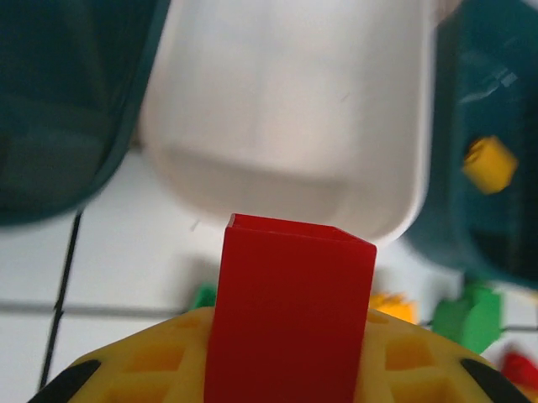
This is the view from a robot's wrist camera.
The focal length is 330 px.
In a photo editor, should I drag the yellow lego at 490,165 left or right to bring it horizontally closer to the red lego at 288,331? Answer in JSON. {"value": "left"}
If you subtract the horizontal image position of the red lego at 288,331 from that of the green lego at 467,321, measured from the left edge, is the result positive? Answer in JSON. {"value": "yes"}
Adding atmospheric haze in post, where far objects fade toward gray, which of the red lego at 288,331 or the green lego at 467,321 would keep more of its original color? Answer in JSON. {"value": "the red lego"}
